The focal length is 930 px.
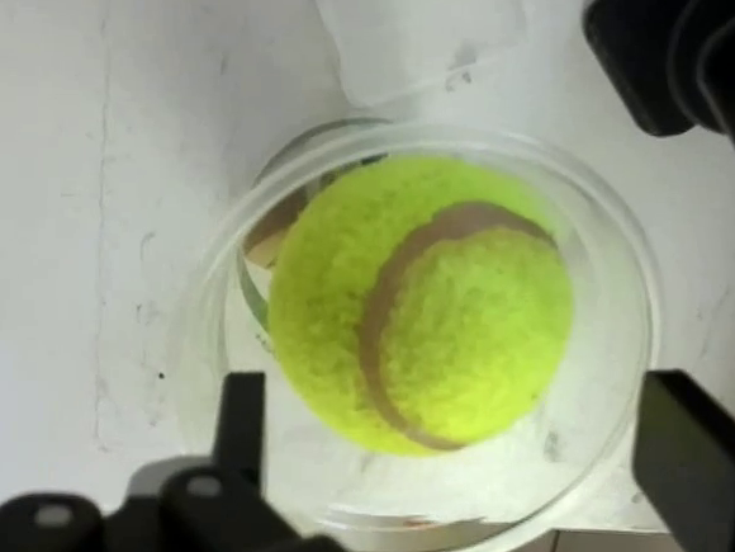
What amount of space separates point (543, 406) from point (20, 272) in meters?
0.171

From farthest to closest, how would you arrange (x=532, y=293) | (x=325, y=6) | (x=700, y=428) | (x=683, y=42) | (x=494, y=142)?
(x=494, y=142), (x=325, y=6), (x=683, y=42), (x=532, y=293), (x=700, y=428)

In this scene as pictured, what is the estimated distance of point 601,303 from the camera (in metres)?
0.301

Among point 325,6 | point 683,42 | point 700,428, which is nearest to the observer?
point 700,428

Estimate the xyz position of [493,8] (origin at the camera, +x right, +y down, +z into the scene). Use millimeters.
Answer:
(34, -73, 260)

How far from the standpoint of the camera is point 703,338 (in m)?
0.314

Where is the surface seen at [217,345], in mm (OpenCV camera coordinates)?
(-47, 22, 285)

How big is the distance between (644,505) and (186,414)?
0.169 metres

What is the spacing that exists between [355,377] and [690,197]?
6.36 inches

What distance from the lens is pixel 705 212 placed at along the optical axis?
296 millimetres

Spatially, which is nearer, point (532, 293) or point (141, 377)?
point (532, 293)

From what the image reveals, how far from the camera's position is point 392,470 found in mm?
311

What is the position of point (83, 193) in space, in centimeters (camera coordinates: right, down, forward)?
(-8.2, -2.4, 26.1)

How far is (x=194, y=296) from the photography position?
0.912ft

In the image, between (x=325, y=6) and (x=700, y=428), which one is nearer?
(x=700, y=428)

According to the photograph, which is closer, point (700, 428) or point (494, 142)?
point (700, 428)

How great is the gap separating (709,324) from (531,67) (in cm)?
10.8

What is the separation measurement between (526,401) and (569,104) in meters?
0.120

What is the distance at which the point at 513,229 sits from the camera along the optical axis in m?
0.176

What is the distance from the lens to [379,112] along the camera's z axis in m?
0.266

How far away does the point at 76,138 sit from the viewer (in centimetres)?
25.5

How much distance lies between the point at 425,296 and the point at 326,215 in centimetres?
2.6

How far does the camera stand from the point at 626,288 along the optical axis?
30.0cm
